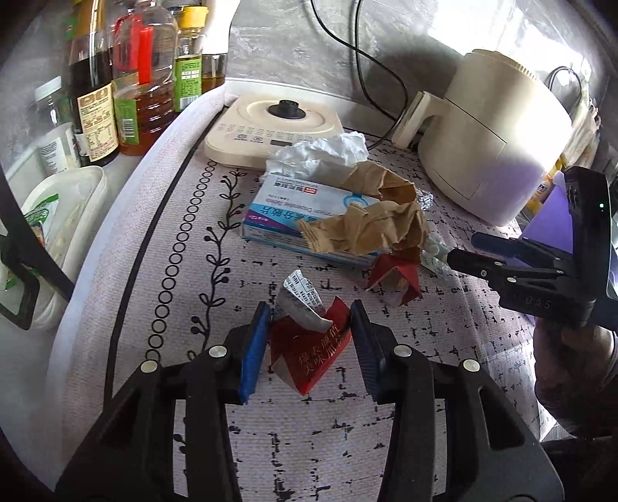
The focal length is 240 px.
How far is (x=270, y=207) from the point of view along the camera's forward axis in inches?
7.11

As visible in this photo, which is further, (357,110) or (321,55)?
(357,110)

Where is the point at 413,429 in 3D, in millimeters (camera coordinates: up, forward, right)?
(-46, 43, 27)

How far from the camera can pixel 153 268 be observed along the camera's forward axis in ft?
0.486

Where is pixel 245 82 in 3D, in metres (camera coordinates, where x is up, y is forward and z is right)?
(0.290, 0.335, -0.110)

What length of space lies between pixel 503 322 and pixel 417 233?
0.188 m

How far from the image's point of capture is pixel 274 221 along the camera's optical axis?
0.565ft

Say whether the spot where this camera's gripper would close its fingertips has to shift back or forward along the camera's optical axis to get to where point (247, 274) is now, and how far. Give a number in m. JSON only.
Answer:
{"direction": "forward", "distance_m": 0.037}

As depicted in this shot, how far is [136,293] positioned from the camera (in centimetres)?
13.2

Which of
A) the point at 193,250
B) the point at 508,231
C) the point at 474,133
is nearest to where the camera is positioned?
the point at 193,250

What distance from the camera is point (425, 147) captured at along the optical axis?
13.75 inches

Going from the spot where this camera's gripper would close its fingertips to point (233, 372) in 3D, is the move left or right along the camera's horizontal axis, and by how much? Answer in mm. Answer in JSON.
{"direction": "left", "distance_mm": 26}

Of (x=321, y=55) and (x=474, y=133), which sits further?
(x=321, y=55)

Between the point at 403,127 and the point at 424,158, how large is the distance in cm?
6.8

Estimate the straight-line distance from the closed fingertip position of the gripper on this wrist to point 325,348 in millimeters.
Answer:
26

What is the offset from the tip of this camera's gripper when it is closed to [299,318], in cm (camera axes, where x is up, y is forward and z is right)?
(0.0, -1.5, -0.4)

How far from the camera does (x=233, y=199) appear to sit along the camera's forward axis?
212 mm

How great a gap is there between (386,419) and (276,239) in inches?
6.05

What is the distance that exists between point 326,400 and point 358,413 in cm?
2.4

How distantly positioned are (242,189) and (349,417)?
0.213 m

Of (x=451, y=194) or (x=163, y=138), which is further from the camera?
(x=451, y=194)

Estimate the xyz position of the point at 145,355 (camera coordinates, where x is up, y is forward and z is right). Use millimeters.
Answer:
(-66, 110, -101)

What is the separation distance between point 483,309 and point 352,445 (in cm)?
19.5

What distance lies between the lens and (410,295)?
0.525 feet

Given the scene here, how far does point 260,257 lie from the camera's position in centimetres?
17.9

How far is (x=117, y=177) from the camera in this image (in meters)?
0.193

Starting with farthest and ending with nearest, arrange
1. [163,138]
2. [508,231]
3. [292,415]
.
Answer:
[508,231], [163,138], [292,415]
